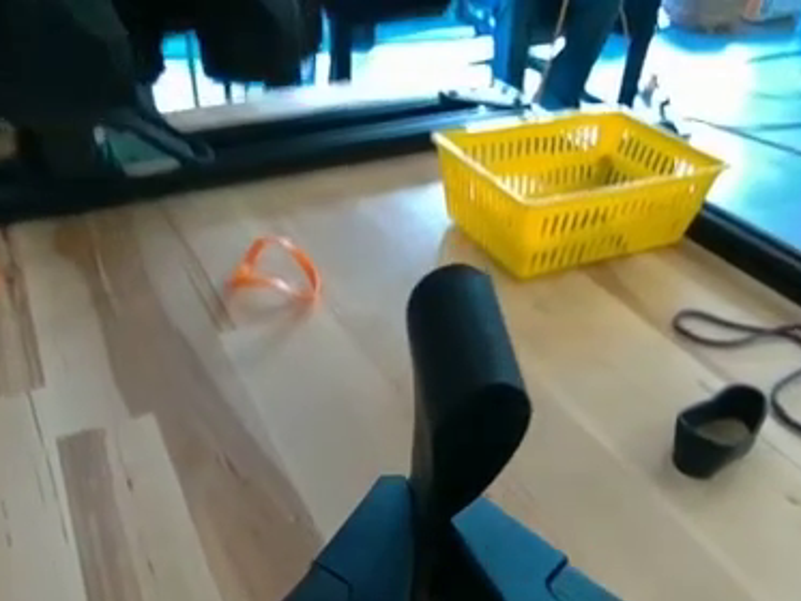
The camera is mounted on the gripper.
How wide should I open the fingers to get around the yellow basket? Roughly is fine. 0.17 m
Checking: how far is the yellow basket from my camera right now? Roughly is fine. 0.38 m
